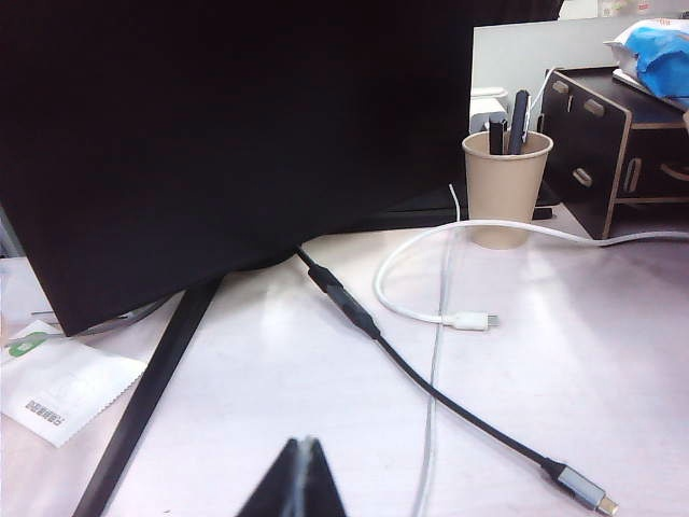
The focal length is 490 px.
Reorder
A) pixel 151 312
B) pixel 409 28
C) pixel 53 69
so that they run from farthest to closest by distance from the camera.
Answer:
pixel 151 312 → pixel 409 28 → pixel 53 69

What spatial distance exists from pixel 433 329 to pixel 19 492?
0.892 feet

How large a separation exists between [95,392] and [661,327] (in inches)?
15.46

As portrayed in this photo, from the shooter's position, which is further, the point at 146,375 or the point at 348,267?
the point at 348,267

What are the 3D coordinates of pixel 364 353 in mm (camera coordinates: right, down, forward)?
(8, 67, 346)

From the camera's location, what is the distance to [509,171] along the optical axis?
0.413 meters

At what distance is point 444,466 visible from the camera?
10.36 inches

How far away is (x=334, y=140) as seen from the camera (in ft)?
1.234

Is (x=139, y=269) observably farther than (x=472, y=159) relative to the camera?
No

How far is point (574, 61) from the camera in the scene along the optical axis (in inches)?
23.49

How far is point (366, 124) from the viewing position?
0.387m

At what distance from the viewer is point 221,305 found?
1.348 feet

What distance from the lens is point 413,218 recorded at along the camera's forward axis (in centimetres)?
50.7

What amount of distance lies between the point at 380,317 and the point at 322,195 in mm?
107

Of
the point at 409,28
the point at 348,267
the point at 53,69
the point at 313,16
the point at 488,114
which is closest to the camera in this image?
the point at 53,69

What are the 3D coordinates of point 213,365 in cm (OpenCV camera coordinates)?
(-9.9, 7.5, 34.7)

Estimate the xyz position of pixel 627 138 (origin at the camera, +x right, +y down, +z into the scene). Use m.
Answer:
(0.219, -0.097, 0.394)

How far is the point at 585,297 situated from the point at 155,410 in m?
0.321

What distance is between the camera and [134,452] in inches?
11.35

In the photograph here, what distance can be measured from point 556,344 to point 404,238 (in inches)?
7.49

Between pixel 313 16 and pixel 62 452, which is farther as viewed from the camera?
pixel 313 16

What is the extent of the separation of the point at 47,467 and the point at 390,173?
317 millimetres

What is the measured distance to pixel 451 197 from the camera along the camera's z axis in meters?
0.537
